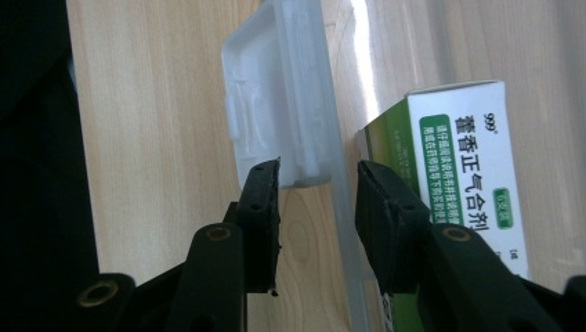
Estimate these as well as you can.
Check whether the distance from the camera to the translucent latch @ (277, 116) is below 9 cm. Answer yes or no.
no
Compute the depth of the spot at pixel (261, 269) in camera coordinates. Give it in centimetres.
approximately 7.8 cm
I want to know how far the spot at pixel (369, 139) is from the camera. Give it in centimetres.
approximately 14.2 cm
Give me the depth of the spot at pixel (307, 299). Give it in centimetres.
approximately 18.3 cm
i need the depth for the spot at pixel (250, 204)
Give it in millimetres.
approximately 77 mm
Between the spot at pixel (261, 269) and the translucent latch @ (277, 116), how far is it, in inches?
approximately 2.6 in
